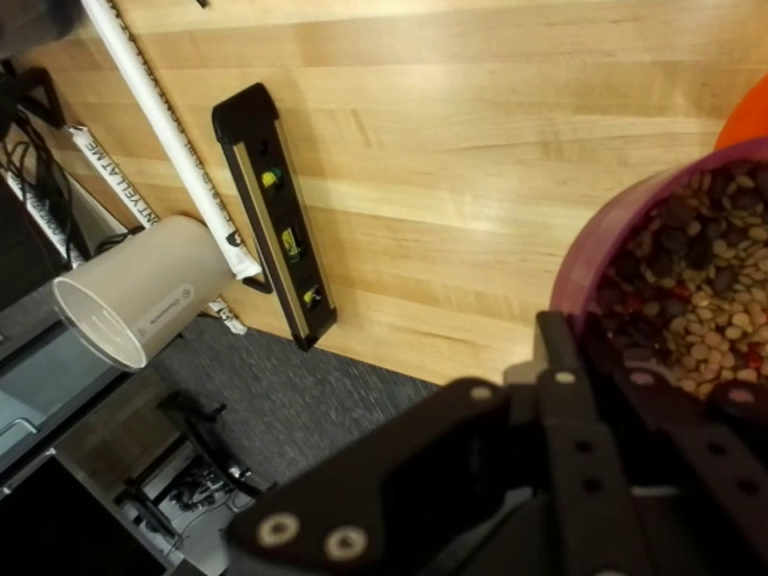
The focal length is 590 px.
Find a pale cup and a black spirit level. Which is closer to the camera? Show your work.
Pale cup: pixel (165, 275), depth ≈ 50.5 cm
Black spirit level: pixel (277, 216), depth ≈ 43.1 cm
Comparison: 43.1 < 50.5
Closer to the camera: black spirit level
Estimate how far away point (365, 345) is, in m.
0.537
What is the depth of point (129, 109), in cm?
49.3
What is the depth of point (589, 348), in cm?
14.5
